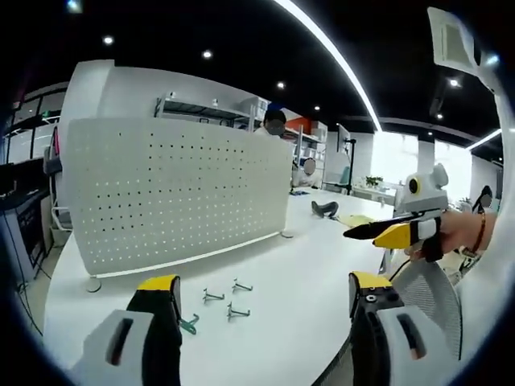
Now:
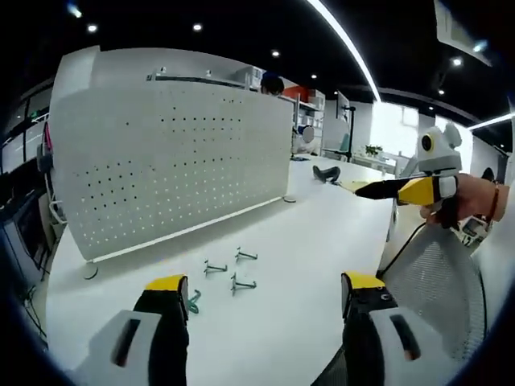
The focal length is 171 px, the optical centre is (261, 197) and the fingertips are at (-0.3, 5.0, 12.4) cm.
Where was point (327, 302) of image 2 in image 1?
[317, 331]
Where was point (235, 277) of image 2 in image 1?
[231, 306]
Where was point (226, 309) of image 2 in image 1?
[222, 333]
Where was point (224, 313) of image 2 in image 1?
[220, 337]
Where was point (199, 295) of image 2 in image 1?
[197, 319]
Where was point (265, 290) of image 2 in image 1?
[260, 319]
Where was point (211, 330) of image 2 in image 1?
[207, 349]
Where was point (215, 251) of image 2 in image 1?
[213, 281]
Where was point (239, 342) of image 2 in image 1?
[232, 361]
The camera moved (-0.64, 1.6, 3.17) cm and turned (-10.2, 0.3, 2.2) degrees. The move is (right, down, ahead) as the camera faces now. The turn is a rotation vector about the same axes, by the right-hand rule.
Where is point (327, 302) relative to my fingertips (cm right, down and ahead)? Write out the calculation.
In image 1: (317, 331)
Lens distortion: too large to triangulate
Estimated depth: about 23.5 cm
Right of the camera: about 11.3 cm
Down from the camera: about 18.1 cm
Offset = (right, down, depth) - fingertips = (11.3, 18.1, 23.5) - (-0.3, 5.0, 12.4) = (11.6, 13.1, 11.1) cm
Between the fingers? no
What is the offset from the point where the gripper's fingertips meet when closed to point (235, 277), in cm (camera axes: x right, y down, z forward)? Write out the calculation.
In image 1: (231, 306)
Lens distortion: too large to triangulate
Estimated depth: about 26.7 cm
Right of the camera: about -4.5 cm
Down from the camera: about 13.9 cm
Offset = (right, down, depth) - fingertips = (-4.5, 13.9, 26.7) - (-0.3, 5.0, 12.4) = (-4.2, 8.9, 14.3) cm
Between the fingers? no
